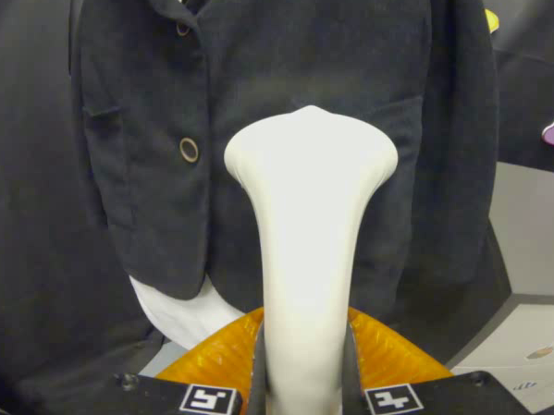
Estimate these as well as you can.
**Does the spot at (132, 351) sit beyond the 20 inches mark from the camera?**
yes

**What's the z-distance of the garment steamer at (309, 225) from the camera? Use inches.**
5.1

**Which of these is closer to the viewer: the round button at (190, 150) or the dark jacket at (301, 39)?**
dark jacket

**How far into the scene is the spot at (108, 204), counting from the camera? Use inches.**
12.5

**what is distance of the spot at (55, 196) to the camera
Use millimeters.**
719

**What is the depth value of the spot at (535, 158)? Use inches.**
20.2

